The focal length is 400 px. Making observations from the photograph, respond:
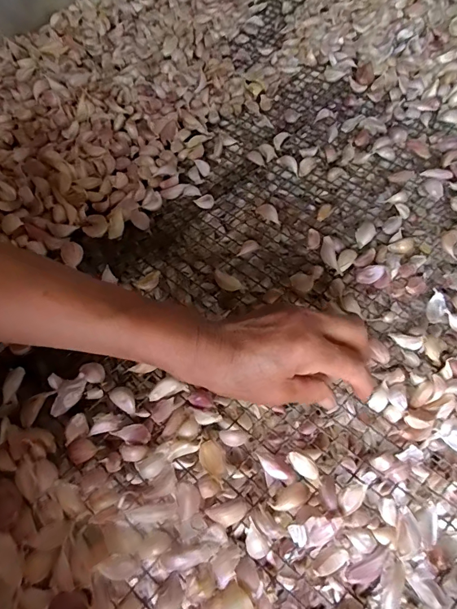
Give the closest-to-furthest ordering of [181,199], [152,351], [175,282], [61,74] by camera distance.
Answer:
[152,351]
[175,282]
[181,199]
[61,74]

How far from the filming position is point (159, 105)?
0.50 m

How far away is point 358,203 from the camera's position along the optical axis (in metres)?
0.44

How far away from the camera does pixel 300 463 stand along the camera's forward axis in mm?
298

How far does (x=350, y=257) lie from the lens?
394 mm

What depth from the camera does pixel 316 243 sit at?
1.322 ft

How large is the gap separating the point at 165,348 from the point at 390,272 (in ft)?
0.76

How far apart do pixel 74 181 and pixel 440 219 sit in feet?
1.34

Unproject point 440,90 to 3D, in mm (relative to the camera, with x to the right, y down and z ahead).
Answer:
(263, -265, 492)

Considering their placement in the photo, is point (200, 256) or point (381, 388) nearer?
point (381, 388)

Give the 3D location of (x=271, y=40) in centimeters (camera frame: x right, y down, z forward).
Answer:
(6.2, -38.7, 58.1)

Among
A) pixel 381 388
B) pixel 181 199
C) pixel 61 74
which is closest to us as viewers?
pixel 381 388

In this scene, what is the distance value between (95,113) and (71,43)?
0.14 metres

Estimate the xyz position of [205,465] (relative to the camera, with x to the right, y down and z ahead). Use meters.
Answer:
(-0.018, 0.122, 0.301)

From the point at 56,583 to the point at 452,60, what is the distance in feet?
2.20

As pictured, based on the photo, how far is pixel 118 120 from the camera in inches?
19.48

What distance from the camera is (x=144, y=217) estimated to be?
432 mm

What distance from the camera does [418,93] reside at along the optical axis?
0.50m

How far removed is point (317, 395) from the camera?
0.987ft

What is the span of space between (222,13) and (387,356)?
56.7 cm

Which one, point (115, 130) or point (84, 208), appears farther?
point (115, 130)

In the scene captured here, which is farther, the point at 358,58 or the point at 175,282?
the point at 358,58

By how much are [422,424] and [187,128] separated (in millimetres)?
421
